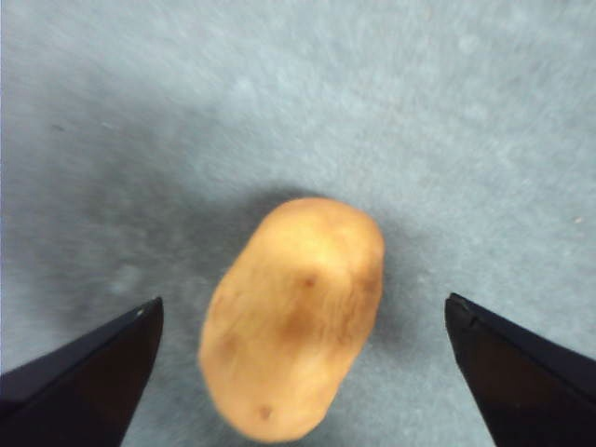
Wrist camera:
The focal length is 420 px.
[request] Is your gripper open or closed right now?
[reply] It is open.
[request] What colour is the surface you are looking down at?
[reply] The surface is grey.
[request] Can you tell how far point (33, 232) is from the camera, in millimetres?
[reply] 221 mm
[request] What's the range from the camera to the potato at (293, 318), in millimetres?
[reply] 142 mm
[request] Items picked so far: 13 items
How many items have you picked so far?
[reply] 13 items
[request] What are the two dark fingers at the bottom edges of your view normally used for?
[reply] They are used for gripping and holding objects.
